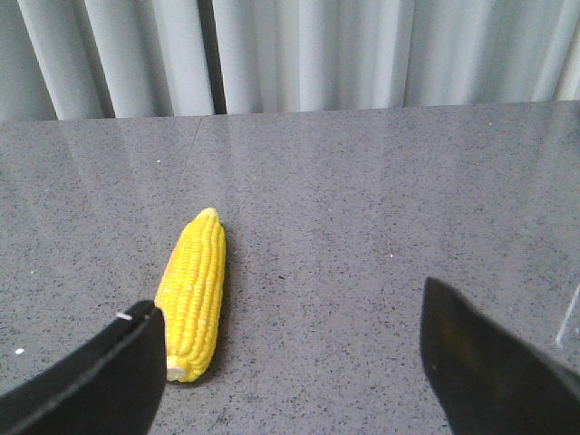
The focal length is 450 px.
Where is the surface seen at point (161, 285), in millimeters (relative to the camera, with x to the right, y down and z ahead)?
(-96, 60, 342)

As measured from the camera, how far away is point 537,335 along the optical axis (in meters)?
0.343

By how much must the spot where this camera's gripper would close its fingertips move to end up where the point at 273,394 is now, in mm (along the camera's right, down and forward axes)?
(-13, 98, 195)

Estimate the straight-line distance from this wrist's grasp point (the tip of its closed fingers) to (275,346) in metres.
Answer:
0.239

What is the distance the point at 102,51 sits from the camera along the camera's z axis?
0.643m

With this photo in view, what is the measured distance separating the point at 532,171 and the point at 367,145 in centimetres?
19.8

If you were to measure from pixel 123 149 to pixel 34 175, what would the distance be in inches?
4.38

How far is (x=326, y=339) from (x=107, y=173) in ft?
1.199

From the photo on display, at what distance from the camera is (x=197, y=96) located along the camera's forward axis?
0.686 meters

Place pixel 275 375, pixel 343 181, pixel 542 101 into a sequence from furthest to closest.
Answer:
pixel 542 101
pixel 343 181
pixel 275 375

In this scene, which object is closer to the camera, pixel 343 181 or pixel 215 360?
pixel 215 360

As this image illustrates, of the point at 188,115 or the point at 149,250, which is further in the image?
the point at 188,115

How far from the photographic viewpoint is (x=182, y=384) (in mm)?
320

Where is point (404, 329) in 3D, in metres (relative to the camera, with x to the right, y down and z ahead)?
(0.092, 0.096, 0.352)

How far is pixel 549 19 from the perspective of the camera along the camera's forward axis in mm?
638

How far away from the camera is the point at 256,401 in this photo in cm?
30.7

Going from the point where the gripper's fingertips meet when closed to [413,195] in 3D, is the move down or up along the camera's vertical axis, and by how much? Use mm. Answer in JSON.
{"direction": "up", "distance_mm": 45}

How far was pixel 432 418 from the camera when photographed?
0.964 ft

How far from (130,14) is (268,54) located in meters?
0.201

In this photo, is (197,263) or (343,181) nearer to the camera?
(197,263)

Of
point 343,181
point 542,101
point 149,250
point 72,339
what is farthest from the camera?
point 542,101

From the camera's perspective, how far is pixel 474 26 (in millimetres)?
640

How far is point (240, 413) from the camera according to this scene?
0.301 meters

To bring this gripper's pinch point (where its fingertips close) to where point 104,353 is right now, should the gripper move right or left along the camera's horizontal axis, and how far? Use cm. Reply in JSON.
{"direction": "left", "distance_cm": 3.8}

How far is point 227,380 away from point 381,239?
20.2 cm

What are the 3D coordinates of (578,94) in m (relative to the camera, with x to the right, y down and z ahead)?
(0.445, -0.171, 0.687)

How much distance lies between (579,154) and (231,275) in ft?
1.507
